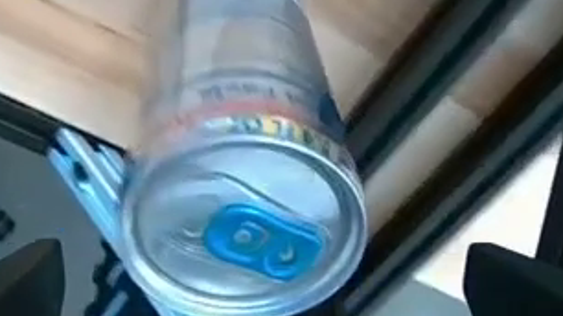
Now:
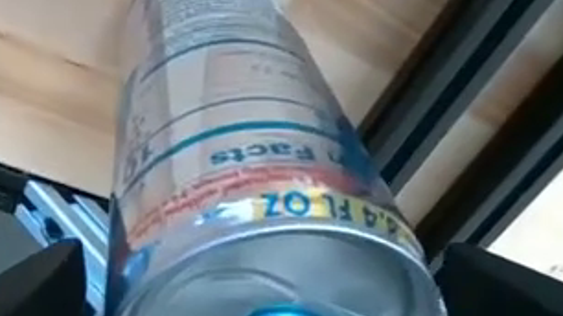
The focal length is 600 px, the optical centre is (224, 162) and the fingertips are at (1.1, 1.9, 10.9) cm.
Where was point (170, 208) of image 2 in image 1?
[171, 124]
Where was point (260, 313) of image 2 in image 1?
[230, 207]
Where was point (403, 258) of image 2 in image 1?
[338, 176]
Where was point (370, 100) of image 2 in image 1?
[364, 83]
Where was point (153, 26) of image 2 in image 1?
out of view
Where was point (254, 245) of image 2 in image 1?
[227, 154]
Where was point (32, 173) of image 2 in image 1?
[65, 122]
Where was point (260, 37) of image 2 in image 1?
[264, 11]
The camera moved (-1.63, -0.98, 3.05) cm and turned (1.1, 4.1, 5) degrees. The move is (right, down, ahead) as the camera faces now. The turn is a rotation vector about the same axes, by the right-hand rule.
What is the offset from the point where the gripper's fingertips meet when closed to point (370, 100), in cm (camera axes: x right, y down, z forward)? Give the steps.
Same point in image 1: (364, 83)
Lens distortion: small
With the camera's turn undone = (364, 83) rotated by (-1.1, -4.1, -5) degrees = (312, 86)
Disparity in x = 312 − 370 = -58 px
Pixels from centre = 312 − 224 = 88 px
Depth = (focal length × move right − pixels from centre × move ahead) / disparity = (600 × (-1.63) − 88 × 3.05) / (-58) = (-978 − 268.4) / (-58) = -1246.4 / (-58) = 21.5 cm
Right of the camera = (x − centre x) × depth / focal length = (370 − 224) × 21.5 / 600 = 5.2 cm
Down from the camera = (y − centre y) × depth / focal length = (100 − 162) × 21.5 / 600 = -2.2 cm
Offset = (right, down, depth) − fingertips = (5.2, -2.2, 21.5) − (1.1, 1.9, 10.9) = (4.1, -4.1, 10.6) cm
Would closing now pinch that exact spot? no
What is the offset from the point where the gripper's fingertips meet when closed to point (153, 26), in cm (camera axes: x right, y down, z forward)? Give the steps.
Same point in image 1: out of view, so can't triangulate
Depth ≈ 15.3 cm
Right of the camera = (x − centre x) × depth / focal length = (153 − 224) × 15.3 / 600 = -1.8 cm
Down from the camera = (y − centre y) × depth / focal length = (26 − 162) × 15.3 / 600 = -3.5 cm
Offset = (right, down, depth) − fingertips = (-1.8, -3.5, 15.3) − (1.1, 1.9, 10.9) = (-2.9, -5.4, 4.4) cm
Would closing now pinch that exact spot? no
